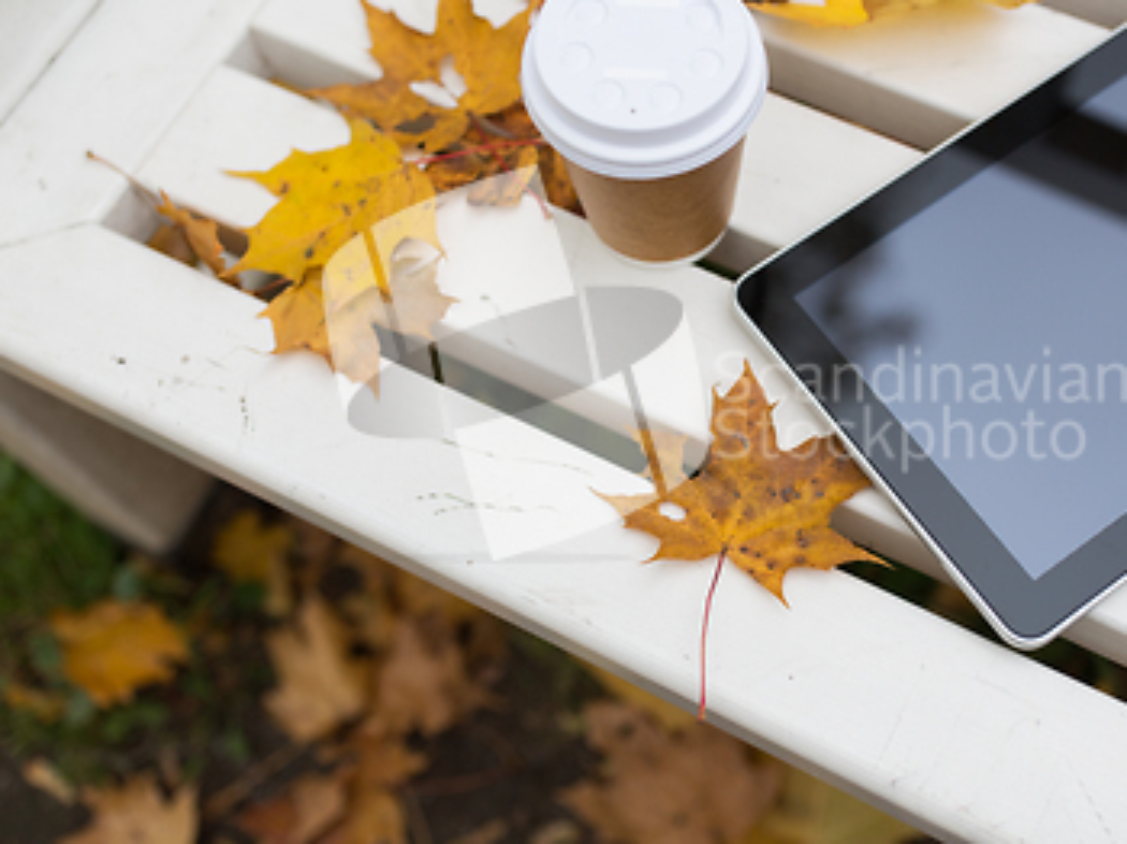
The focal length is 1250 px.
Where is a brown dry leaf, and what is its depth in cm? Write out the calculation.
Position in the image: (758, 497)
Edge pixels: (629, 513), (858, 491)
Span in the image = sqrt((858 - 629)^2 + (513 - 491)^2) = 230 px
Physical span ≈ 8.5 cm
Distance from the camera = focal length * physical span / span in the image = 1250 * 8.5 / 230 = 46.2 cm
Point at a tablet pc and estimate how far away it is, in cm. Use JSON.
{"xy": [1099, 320], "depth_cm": 46.9}
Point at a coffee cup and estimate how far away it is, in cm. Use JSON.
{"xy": [648, 98], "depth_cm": 38.7}
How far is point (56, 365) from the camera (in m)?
0.479
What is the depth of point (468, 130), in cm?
50.2
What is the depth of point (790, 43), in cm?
51.8
